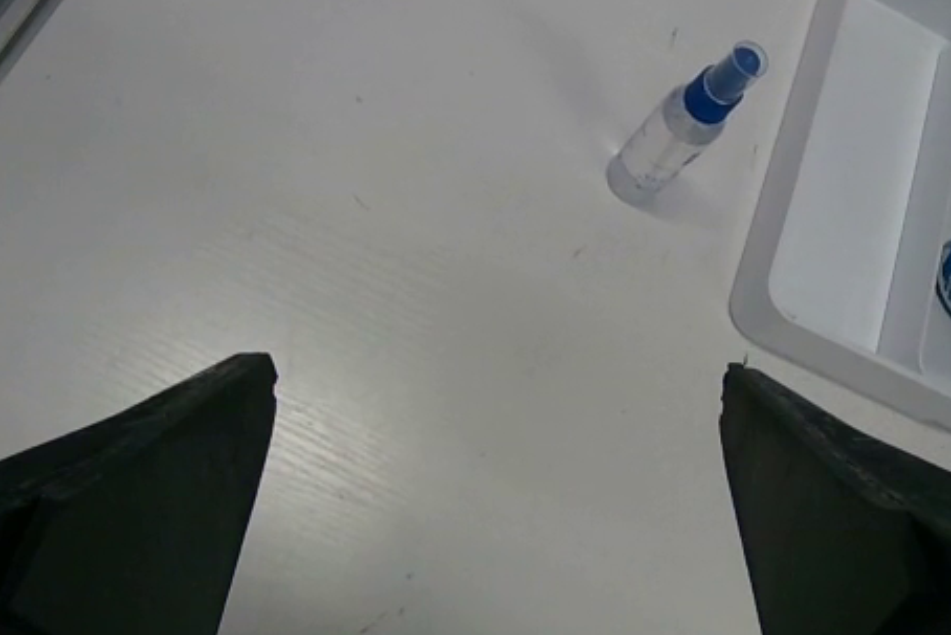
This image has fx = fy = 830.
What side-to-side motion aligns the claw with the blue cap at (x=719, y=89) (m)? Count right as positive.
+0.088

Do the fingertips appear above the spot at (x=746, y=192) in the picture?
no

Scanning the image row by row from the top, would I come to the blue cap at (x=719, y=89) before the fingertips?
yes

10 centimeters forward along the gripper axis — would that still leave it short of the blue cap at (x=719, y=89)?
yes

